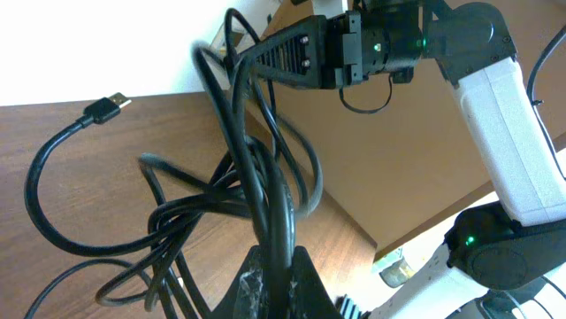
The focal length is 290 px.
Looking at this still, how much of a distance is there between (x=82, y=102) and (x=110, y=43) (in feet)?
0.499

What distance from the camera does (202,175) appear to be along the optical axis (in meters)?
0.711

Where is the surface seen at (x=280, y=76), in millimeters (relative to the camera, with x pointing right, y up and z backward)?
(-3, 81, -279)

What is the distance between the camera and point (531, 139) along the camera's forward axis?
0.959 feet

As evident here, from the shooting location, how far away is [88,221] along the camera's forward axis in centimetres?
47.2

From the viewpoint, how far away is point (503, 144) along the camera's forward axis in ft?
0.993

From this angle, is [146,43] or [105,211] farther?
[146,43]

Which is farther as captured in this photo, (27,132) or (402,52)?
(27,132)

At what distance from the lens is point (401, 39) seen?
0.999 feet

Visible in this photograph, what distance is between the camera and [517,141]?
0.974 ft

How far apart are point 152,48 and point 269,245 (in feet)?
2.380

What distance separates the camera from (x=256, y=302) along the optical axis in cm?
6.4

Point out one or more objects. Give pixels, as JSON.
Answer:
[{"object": "cables", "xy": [256, 195]}]

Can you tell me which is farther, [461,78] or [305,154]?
[305,154]

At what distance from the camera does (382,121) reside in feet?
2.960

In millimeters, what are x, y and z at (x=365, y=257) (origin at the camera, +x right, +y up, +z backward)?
(260, -307, -906)

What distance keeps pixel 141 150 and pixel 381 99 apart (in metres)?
0.691

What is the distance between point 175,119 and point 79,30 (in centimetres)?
31.2
